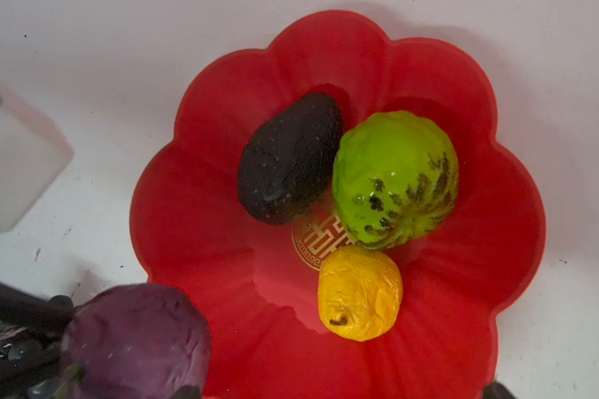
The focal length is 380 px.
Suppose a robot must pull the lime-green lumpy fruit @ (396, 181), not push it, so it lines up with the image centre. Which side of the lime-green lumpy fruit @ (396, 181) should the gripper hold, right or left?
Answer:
left
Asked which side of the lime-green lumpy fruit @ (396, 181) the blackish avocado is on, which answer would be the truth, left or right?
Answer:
left
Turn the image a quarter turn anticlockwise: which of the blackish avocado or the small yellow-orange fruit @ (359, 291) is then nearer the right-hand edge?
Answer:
the small yellow-orange fruit
